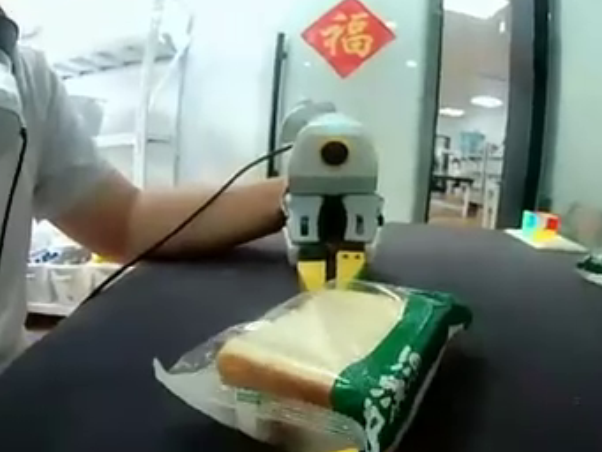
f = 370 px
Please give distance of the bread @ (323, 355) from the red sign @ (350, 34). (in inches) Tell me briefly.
The bread @ (323, 355) and the red sign @ (350, 34) sit about 71.3 inches from each other.

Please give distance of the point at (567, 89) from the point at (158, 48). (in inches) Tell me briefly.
The point at (567, 89) and the point at (158, 48) sit about 71.4 inches from each other.

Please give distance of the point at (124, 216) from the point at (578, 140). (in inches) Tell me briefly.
The point at (124, 216) and the point at (578, 140) sit about 31.2 inches from each other.

